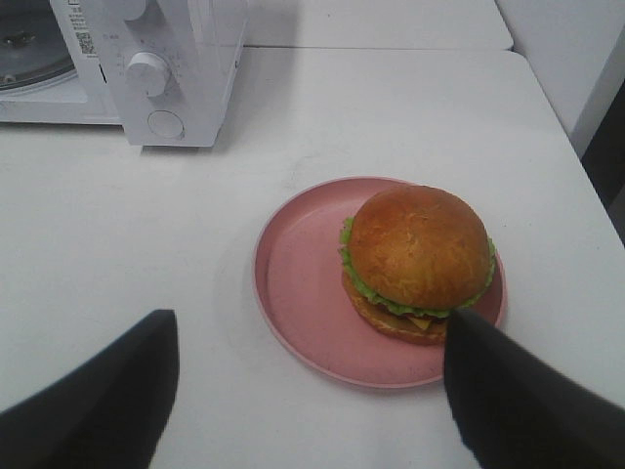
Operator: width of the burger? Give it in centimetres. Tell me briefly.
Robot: The estimated width of the burger is 10.6 centimetres.
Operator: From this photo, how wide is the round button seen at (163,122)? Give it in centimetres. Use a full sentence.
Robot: The real-world width of the round button seen at (163,122) is close to 3.4 centimetres.
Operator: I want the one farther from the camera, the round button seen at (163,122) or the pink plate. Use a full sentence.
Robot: Between the pink plate and the round button seen at (163,122), the one that lies farther from the camera is the round button.
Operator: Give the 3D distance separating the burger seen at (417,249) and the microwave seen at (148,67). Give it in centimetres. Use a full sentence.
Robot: The estimated distance from the microwave seen at (148,67) to the burger seen at (417,249) is 29.0 centimetres.
